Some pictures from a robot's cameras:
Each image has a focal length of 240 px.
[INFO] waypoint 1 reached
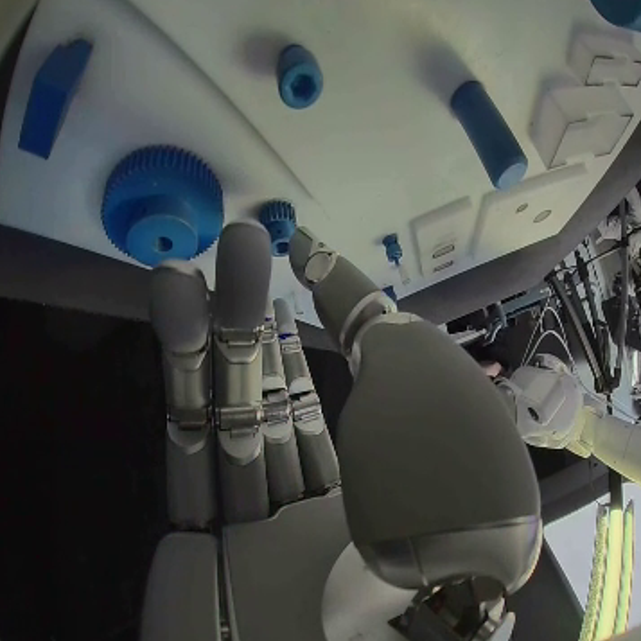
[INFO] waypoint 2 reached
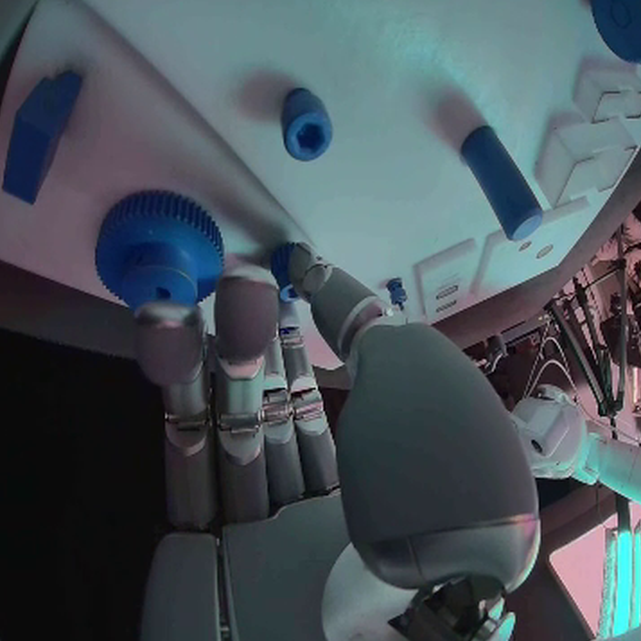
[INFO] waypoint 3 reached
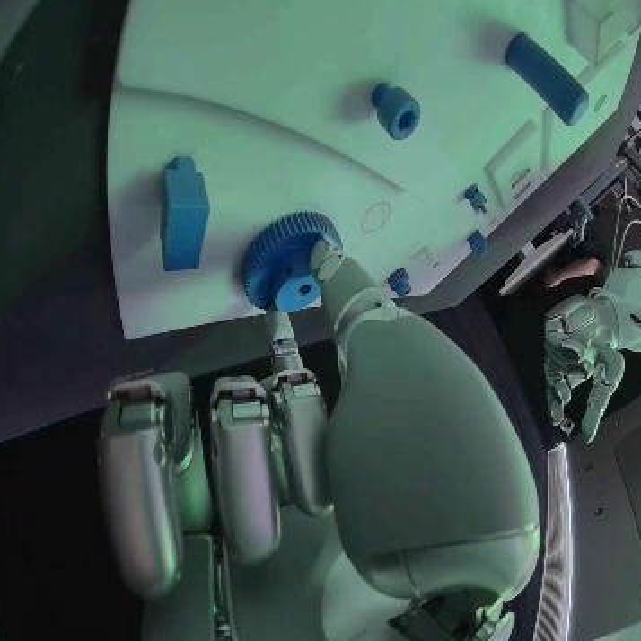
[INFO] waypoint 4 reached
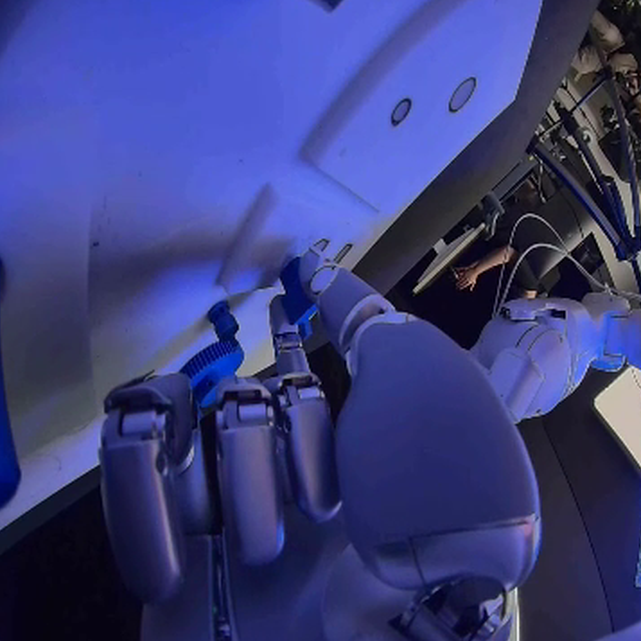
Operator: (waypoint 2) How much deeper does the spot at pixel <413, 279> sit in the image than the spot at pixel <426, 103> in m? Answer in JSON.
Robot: {"result_m": 0.133}
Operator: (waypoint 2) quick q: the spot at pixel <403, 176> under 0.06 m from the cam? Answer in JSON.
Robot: {"result": false}
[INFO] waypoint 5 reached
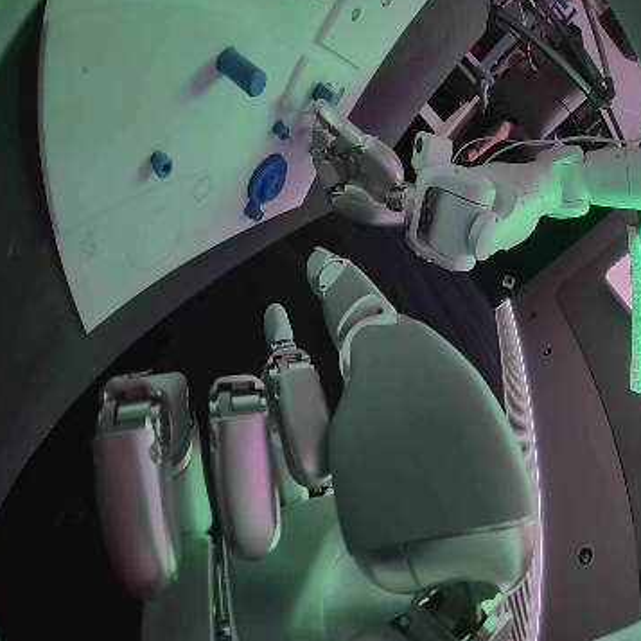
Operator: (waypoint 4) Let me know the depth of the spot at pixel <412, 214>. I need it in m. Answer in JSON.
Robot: {"result_m": 0.251}
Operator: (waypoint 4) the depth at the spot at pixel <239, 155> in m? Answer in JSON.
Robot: {"result_m": 0.076}
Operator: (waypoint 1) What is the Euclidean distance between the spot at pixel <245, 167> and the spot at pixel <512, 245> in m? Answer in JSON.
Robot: {"result_m": 0.309}
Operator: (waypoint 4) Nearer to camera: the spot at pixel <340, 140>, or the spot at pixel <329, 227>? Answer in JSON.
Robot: {"result": "spot at pixel <340, 140>"}
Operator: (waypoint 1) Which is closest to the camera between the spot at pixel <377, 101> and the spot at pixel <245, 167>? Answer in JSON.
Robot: {"result": "spot at pixel <377, 101>"}
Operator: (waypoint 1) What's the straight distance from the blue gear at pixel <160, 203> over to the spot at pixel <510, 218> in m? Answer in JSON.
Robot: {"result_m": 0.269}
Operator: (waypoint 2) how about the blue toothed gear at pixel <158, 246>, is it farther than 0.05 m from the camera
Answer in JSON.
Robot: {"result": true}
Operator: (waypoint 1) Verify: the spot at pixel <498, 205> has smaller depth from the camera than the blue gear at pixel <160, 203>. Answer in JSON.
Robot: {"result": false}
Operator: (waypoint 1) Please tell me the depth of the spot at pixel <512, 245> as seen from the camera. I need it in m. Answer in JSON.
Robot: {"result_m": 0.243}
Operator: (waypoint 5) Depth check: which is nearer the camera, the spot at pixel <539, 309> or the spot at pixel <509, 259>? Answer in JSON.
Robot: {"result": "spot at pixel <539, 309>"}
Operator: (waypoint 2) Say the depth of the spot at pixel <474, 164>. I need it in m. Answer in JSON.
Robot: {"result_m": 0.078}
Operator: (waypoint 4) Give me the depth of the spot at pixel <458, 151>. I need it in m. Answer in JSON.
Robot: {"result_m": 0.173}
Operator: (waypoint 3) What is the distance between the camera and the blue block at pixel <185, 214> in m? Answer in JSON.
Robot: {"result_m": 0.061}
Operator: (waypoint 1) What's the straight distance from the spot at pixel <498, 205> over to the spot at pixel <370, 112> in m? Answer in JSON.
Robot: {"result_m": 0.147}
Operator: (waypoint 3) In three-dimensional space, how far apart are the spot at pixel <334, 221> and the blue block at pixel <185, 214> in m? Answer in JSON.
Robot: {"result_m": 0.090}
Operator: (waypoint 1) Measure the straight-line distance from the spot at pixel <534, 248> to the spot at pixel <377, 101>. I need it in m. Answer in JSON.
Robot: {"result_m": 0.375}
